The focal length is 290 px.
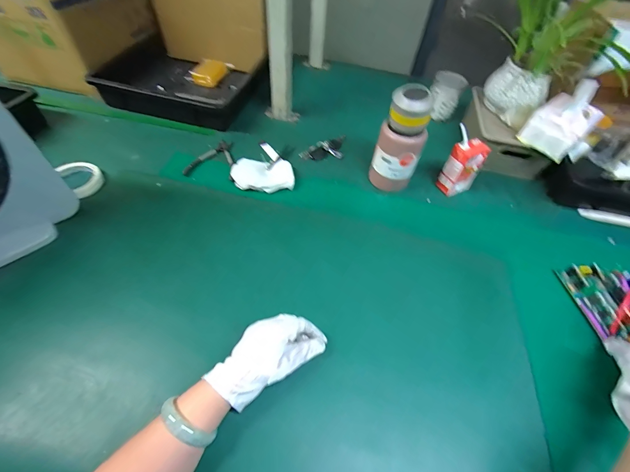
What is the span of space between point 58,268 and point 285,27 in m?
0.640

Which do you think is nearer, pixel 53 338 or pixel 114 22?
pixel 53 338

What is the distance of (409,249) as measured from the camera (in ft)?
1.877

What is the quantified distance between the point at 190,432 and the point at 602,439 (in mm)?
531

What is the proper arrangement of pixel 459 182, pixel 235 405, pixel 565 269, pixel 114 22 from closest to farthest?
pixel 235 405 < pixel 565 269 < pixel 459 182 < pixel 114 22

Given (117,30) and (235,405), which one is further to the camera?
(117,30)

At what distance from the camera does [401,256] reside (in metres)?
0.564

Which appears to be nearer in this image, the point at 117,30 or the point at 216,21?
the point at 117,30

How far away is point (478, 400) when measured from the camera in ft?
1.342

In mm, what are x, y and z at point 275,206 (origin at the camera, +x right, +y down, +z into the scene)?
(-79, -58, 591)

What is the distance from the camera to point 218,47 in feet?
3.619

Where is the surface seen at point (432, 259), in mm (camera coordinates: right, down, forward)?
(224, 46, 561)

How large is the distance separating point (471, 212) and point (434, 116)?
34.8 centimetres

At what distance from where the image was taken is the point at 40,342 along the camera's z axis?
436 millimetres

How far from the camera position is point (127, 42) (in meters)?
0.854

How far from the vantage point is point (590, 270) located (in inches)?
20.50

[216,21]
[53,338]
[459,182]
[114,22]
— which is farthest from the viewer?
[216,21]

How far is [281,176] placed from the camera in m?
0.638

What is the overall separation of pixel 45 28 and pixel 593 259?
1.303 m

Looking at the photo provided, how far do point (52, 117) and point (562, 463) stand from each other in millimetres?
1157

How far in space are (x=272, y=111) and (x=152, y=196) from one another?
392 mm

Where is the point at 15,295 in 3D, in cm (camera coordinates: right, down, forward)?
(-46.7, 9.3, 46.0)

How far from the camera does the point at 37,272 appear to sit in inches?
19.06
